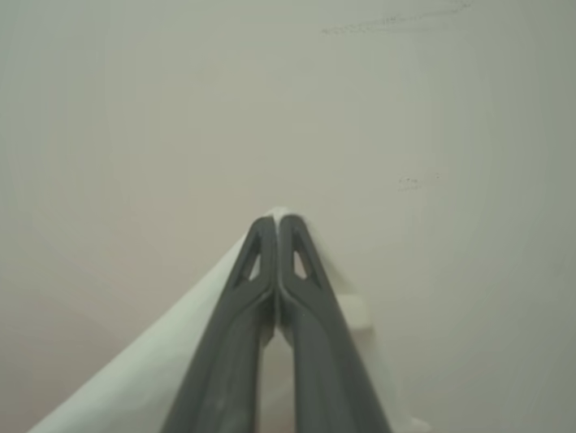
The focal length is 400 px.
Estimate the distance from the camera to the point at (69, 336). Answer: About 14.8 inches.
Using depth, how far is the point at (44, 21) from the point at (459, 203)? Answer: About 14.4 inches.
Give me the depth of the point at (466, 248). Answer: About 11.9 inches.
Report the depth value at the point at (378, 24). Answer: About 11.1 inches.
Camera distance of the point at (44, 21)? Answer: About 12.8 inches.
